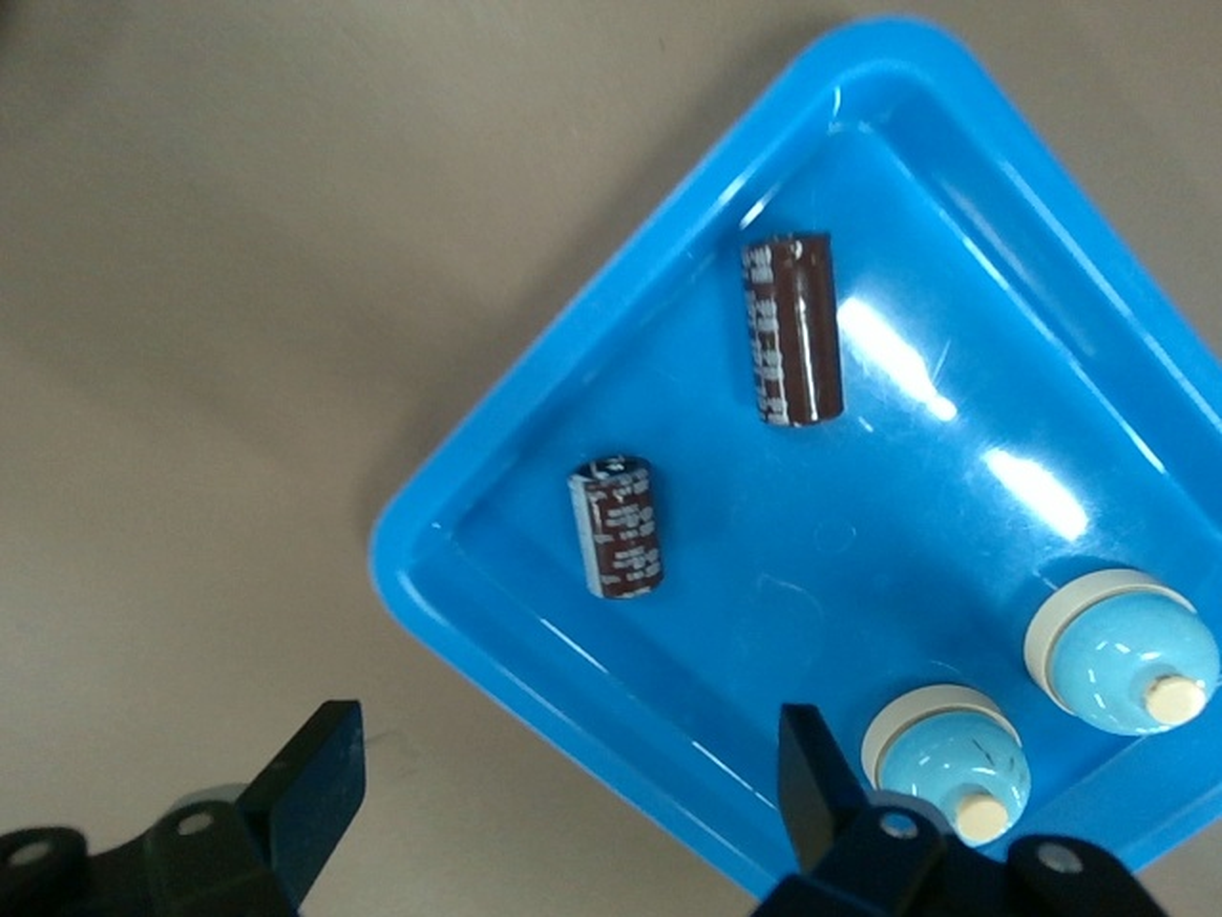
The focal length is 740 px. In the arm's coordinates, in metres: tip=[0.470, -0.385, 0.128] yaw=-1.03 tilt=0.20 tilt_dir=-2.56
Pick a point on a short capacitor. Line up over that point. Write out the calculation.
Short capacitor: pixel (617, 528)
Where the gripper would land: (585, 554)
Error right in the image ≈ 0.012 m
Error up in the image ≈ 0.010 m
Image right, in the arm's axes = (cos(yaw), sin(yaw)) = (cos(-1.03), sin(-1.03)) = (0.515, -0.857)
Image up, in the arm's axes = (-sin(yaw), cos(yaw)) = (0.857, 0.515)
Move = error right × image right + error up × image up = 0.012 × (0.515, -0.857) + 0.010 × (0.857, 0.515) = (0.015, -0.005) m
Target = tip + move = (0.470, -0.385) + (0.015, -0.005) = (0.485, -0.390) m
Length of the move = √(0.015² + (-0.005)²) = 0.016 m
Lined up to begin with (within 0.02 m)? 0.016 < 0.02, so yes
